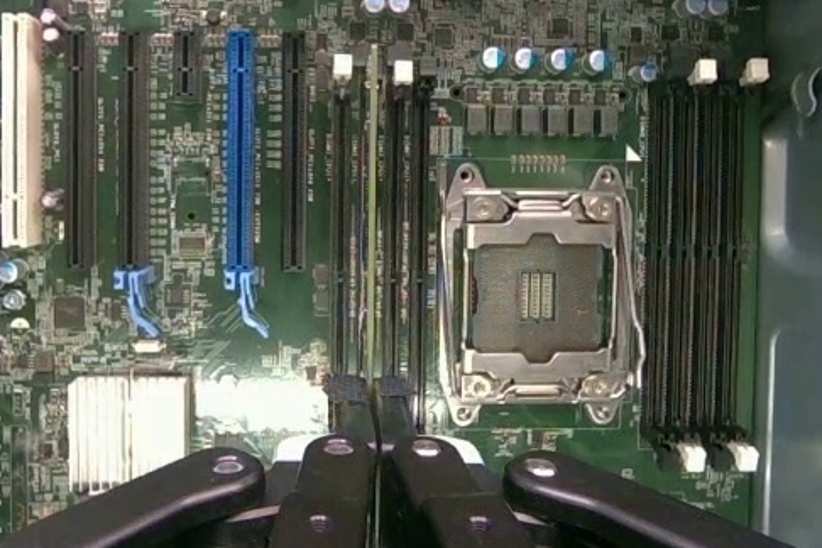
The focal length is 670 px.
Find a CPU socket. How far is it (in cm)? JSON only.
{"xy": [538, 312], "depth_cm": 26.3}
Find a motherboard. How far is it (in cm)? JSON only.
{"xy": [271, 163], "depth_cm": 26.1}
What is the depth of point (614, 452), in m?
0.268
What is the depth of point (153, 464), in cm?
25.2
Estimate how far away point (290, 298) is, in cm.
26.2
